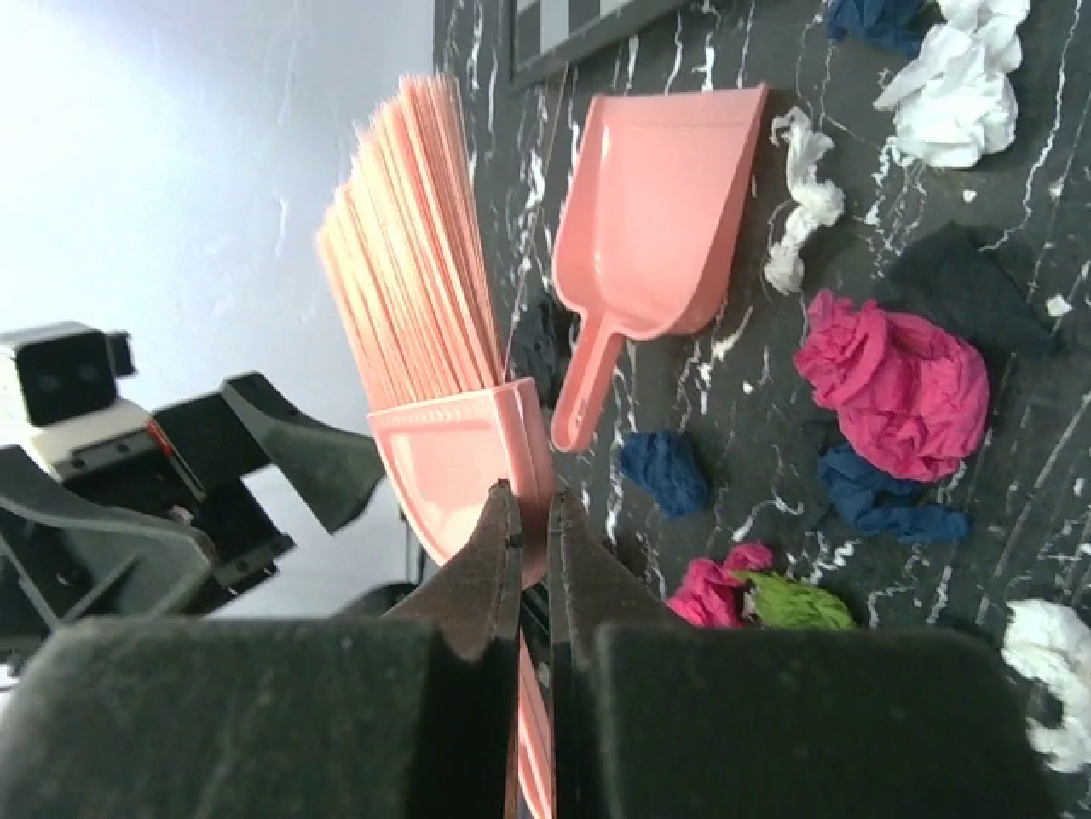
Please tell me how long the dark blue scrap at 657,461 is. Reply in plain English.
It comes to about 58 mm.
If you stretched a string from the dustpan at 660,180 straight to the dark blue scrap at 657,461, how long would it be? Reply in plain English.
Close to 155 mm.
